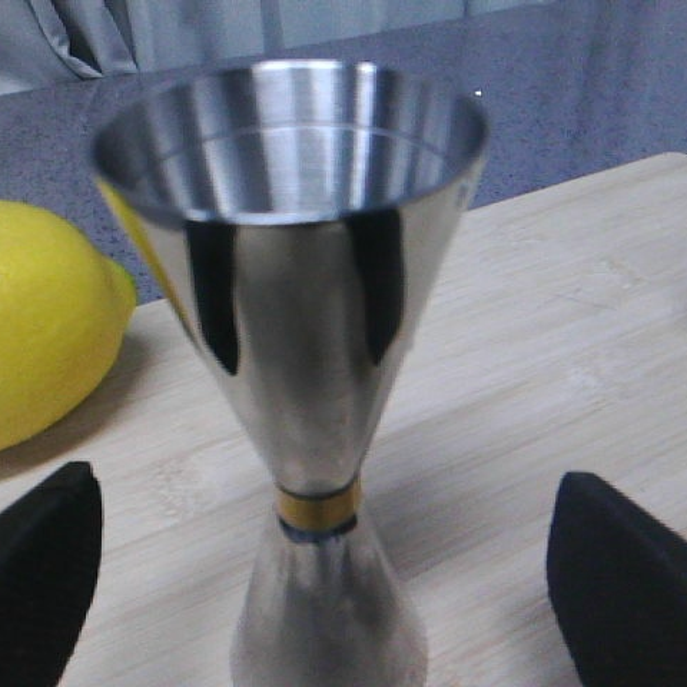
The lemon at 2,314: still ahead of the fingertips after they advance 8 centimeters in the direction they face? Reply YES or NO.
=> NO.
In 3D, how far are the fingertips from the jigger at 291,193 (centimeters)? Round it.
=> 5 centimeters.
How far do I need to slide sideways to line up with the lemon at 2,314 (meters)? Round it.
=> 0.08 meters to the left.
